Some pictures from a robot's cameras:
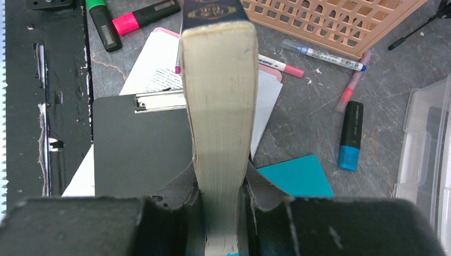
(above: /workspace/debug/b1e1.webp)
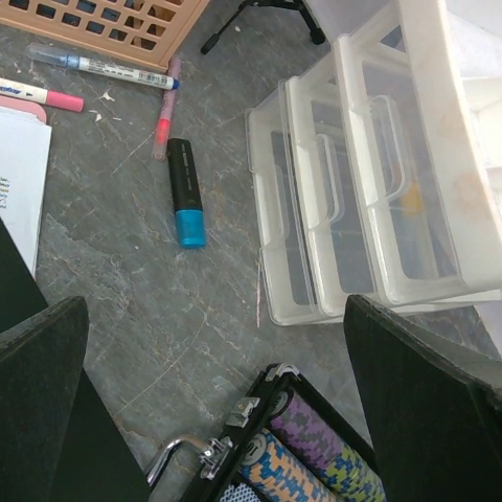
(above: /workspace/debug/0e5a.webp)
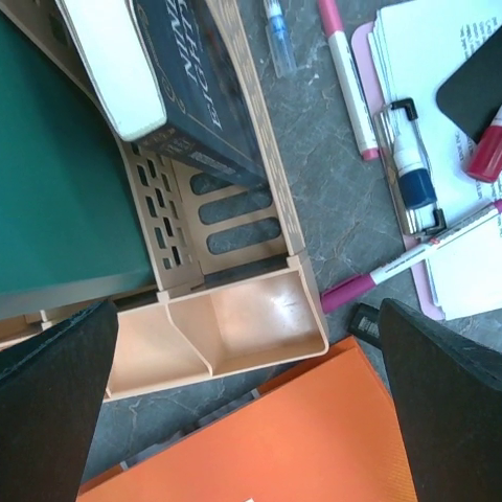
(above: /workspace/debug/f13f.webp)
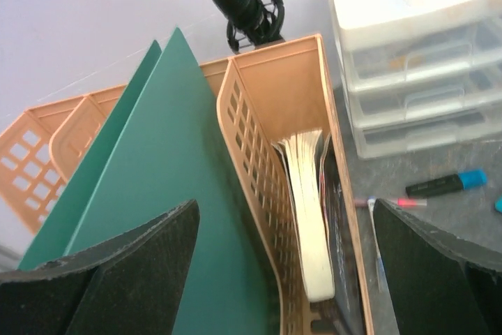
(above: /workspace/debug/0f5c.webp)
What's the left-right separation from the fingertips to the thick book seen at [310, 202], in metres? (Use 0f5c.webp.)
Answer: right 0.017
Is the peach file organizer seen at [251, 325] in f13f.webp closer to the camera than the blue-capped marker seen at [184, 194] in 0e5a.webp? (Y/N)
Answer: Y.
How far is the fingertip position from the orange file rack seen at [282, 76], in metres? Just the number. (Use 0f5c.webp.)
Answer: 0.171
